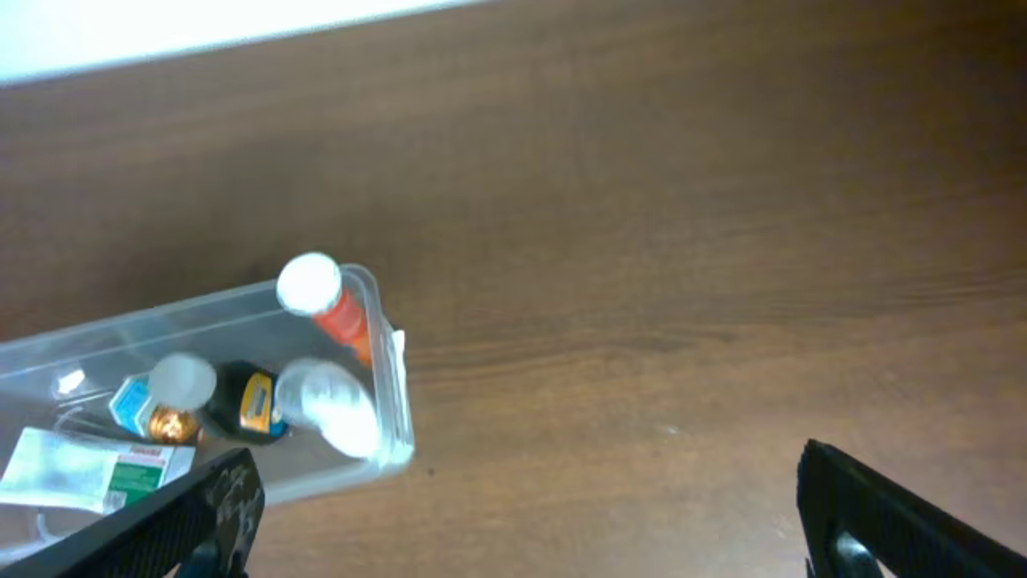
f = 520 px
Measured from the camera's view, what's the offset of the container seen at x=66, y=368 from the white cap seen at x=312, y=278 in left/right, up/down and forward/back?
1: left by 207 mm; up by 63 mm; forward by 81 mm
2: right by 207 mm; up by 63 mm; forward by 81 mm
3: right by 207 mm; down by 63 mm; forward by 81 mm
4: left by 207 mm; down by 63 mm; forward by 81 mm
4
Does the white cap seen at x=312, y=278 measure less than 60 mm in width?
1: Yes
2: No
1
